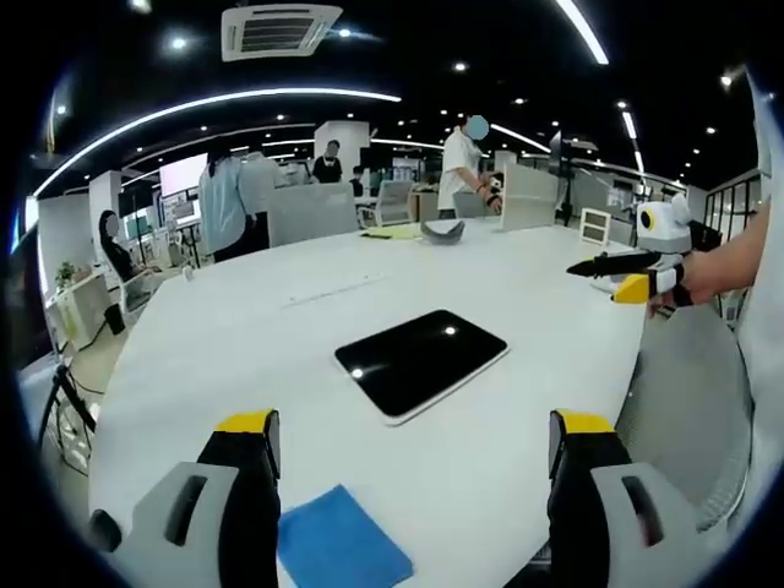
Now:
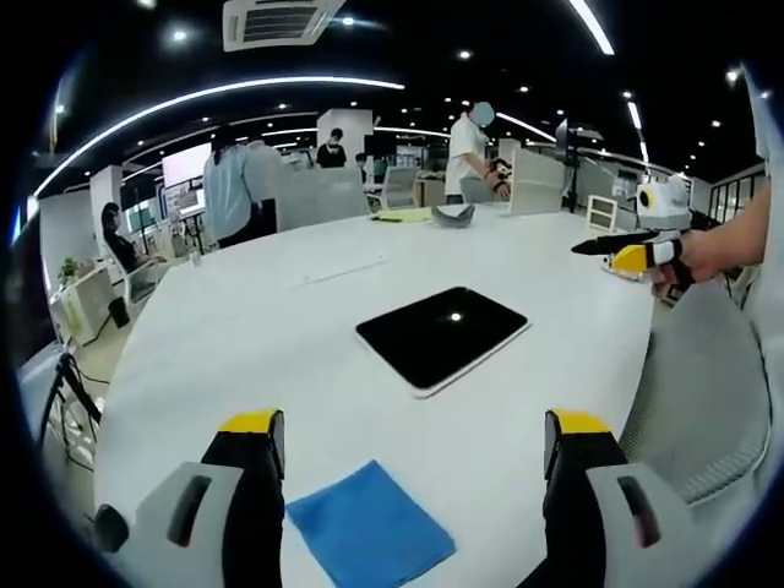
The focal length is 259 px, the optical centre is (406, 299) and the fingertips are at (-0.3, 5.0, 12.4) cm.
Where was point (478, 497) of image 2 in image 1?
[442, 523]
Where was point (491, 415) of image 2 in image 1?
[462, 443]
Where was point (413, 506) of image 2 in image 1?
[376, 530]
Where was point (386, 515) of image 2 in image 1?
[351, 537]
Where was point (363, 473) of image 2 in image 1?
[330, 496]
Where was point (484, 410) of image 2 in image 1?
[455, 438]
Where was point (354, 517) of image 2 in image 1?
[321, 536]
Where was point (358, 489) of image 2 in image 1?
[326, 510]
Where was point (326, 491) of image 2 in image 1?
[297, 510]
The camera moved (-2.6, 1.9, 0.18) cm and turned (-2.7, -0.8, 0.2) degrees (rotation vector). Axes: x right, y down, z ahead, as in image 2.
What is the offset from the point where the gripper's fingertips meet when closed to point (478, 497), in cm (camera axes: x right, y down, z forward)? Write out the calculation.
Match in image 1: (442, 523)
Lens distortion: too large to triangulate
Depth by eye ≈ 16.2 cm
Right of the camera ≈ 6.0 cm
Down from the camera ≈ 16.4 cm
From the fingertips = (right, down, depth) - fingertips = (6.0, 16.4, 16.2) - (-0.3, 5.0, 12.4) = (6.3, 11.4, 3.8) cm
Would the fingertips close on that exact spot? no
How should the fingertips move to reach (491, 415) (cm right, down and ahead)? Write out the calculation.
Match in image 1: (462, 443)
Lens distortion: too large to triangulate
Depth by eye ≈ 23.9 cm
Right of the camera ≈ 8.9 cm
Down from the camera ≈ 12.0 cm
From the fingertips = (right, down, depth) - fingertips = (8.9, 12.0, 23.9) - (-0.3, 5.0, 12.4) = (9.2, 7.0, 11.5) cm
Would the fingertips close on that exact spot? no
